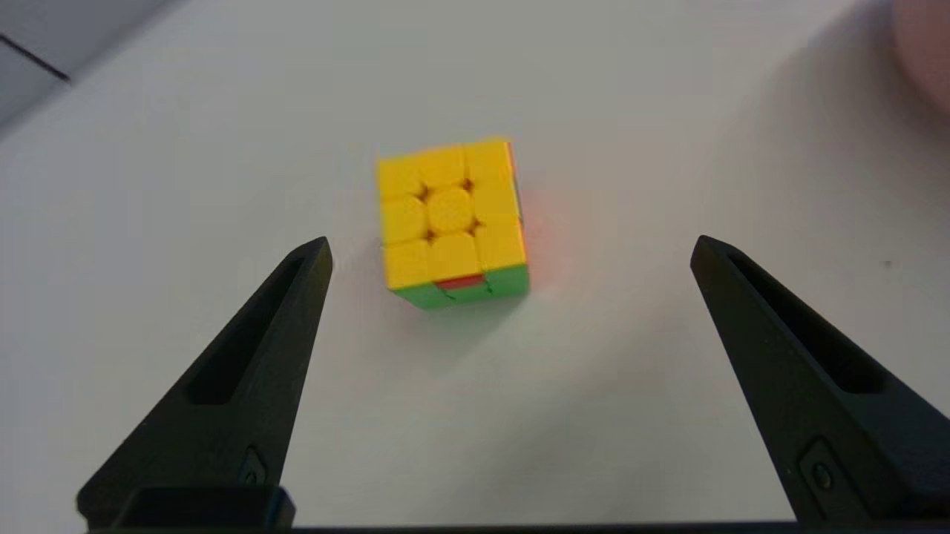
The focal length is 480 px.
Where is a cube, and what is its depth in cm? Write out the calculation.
Location: (450, 206)
Endpoints: (382, 235), (521, 214)
Size in pixels = sqrt((521 - 382)^2 + (235 - 214)^2) = 141 px
True size: about 5.9 cm
Distance = focal length * true size / size in pixels = 480 * 5.9 / 141 = 20.1 cm
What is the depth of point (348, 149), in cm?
27.6
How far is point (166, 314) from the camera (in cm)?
26.4
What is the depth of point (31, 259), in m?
0.280
